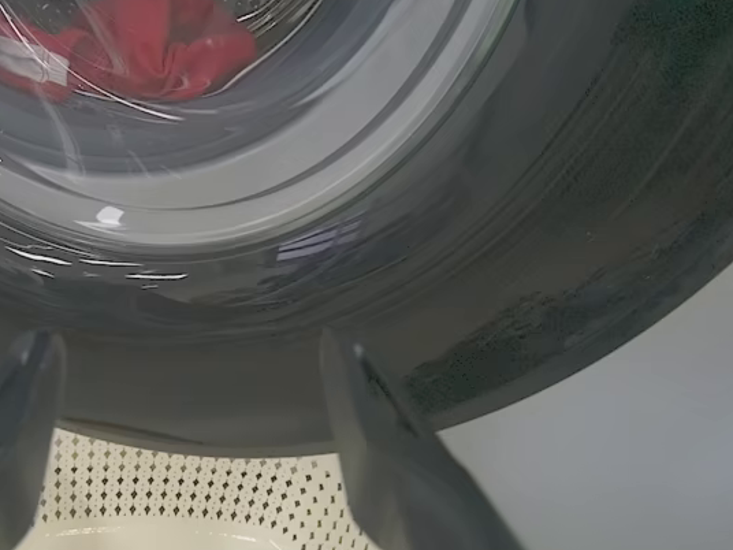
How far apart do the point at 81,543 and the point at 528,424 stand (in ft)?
1.573

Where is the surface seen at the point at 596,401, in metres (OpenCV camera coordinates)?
(0.250, 0.141, 0.845)

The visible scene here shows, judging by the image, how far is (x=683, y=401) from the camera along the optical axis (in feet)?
2.924

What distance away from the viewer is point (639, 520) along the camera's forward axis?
28.71 inches

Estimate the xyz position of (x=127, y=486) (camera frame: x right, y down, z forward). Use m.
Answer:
(-0.188, 0.172, 0.517)

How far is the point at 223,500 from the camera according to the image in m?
0.549

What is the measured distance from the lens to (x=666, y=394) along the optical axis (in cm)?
89.0

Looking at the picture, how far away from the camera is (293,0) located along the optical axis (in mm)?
373

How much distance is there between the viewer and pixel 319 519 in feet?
1.761

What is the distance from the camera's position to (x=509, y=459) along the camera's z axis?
2.416 ft

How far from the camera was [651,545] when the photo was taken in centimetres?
70.8

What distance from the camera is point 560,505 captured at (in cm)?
71.1

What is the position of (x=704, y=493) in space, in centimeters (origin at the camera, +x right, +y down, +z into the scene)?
(33.3, 22.0, 78.5)
